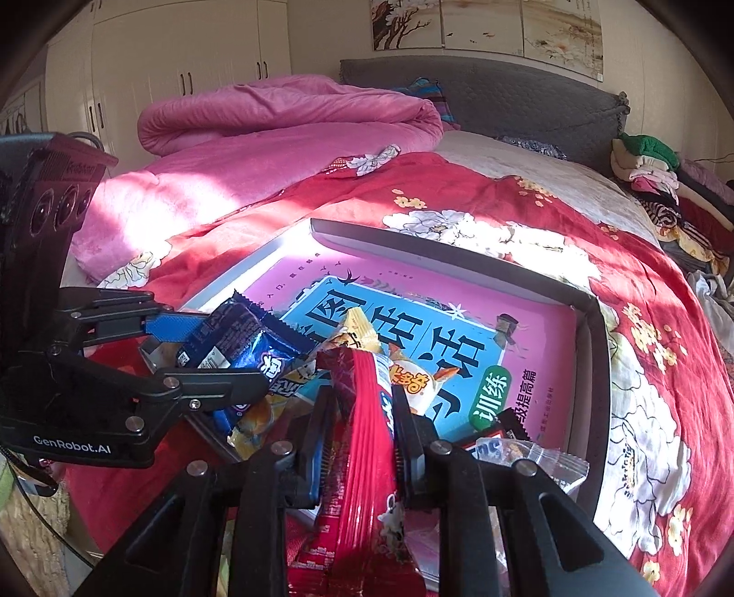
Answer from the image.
depth order the surface at <250, 200> vs the surface at <558, 364> - farther: the surface at <250, 200>
the surface at <311, 385> → the surface at <187, 340> length: 8.0 cm
the surface at <311, 385> vs the surface at <442, 99> nearer: the surface at <311, 385>
